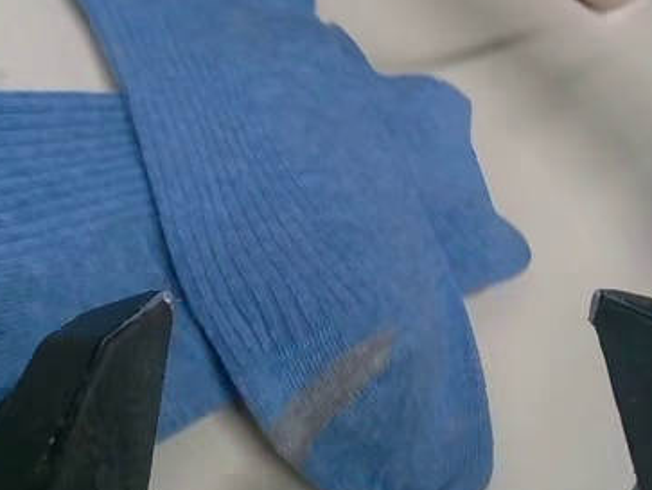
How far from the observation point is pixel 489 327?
0.640ft

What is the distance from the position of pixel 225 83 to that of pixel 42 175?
2.38 inches

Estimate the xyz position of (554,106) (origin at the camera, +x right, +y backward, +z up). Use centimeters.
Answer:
(9.7, -30.8, 5.9)

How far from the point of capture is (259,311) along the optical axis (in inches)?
5.72

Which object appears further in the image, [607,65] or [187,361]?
[607,65]

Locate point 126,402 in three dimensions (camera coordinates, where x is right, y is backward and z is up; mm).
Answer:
(-22, -80, -18)

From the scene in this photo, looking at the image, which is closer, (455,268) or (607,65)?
(455,268)

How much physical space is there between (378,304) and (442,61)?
140 mm

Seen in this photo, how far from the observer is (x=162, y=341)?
97mm

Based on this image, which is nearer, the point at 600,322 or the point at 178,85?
the point at 600,322

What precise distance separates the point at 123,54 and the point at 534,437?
0.139 m

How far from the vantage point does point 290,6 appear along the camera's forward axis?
0.760 feet

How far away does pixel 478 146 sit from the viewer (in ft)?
0.823

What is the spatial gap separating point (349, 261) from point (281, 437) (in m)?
0.047

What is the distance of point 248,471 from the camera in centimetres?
13.3

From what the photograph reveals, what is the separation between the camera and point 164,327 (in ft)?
0.323

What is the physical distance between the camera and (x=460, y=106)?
0.834 ft

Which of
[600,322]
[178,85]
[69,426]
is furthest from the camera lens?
[178,85]

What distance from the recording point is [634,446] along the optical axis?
9.1 centimetres

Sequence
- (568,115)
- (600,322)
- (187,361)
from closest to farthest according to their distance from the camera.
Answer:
(600,322)
(187,361)
(568,115)

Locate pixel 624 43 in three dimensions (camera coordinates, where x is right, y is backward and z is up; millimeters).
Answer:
(172, -414, 116)

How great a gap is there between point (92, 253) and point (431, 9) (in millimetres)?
212
